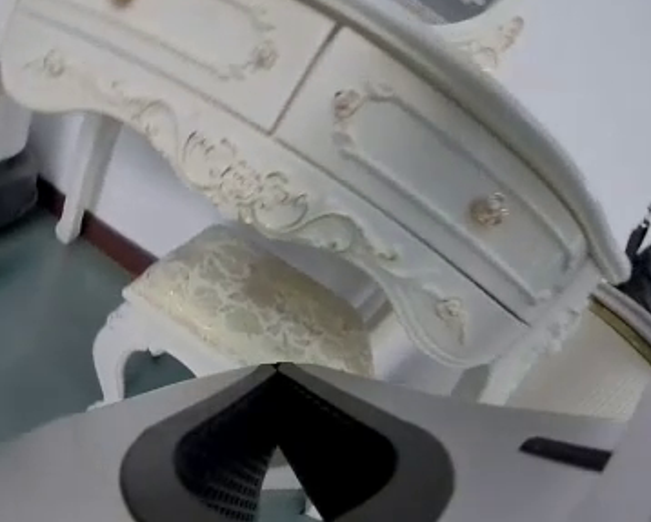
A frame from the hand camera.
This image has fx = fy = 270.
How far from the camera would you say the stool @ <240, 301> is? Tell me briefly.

The depth is 33.2 centimetres.

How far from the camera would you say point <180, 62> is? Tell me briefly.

The depth is 19.1 centimetres.

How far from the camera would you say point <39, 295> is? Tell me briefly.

The depth is 46.9 centimetres.

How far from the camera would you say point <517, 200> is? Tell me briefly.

The depth is 24.6 centimetres.

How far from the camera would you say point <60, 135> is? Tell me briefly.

The depth is 52.2 centimetres.

